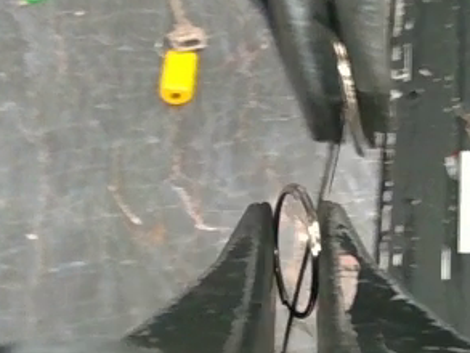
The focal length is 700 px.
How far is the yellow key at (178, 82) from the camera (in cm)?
50.9
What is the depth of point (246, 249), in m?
0.115
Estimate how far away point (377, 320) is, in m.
0.086
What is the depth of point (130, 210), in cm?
43.7
